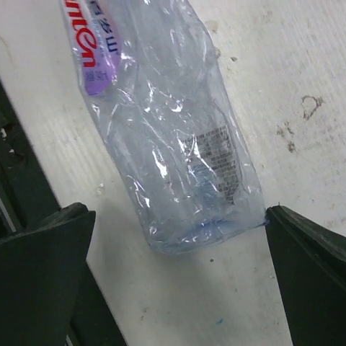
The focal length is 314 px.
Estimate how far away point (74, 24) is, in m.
0.135
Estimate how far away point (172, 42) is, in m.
0.156
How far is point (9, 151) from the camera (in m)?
0.169
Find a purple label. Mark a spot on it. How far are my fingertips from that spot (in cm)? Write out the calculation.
Where the fingertips would meet: at (178, 211), depth ~ 14.9 cm
Purple label: at (99, 61), depth ~ 14.3 cm
Ahead = object depth - fingertip depth = 14.3 - 14.9 = -0.6 cm
Right of the fingertips ~ -3.6 cm
Down from the fingertips ~ -6.9 cm
Straight-line distance = sqrt(ahead**2 + right**2 + down**2) = sqrt((-0.6)**2 + (-3.6)**2 + (-6.9)**2) = 7.8 cm
